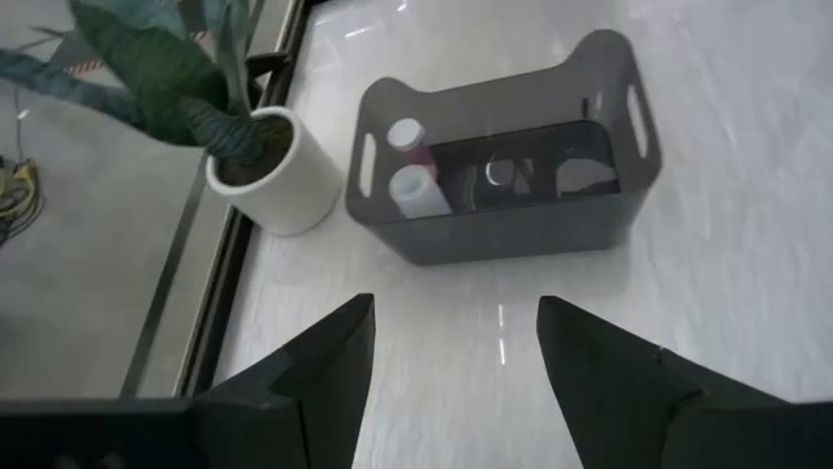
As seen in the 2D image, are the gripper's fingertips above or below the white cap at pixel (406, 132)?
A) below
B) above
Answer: A
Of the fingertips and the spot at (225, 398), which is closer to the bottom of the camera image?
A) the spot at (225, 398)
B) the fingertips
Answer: A
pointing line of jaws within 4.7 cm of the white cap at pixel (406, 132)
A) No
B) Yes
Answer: B
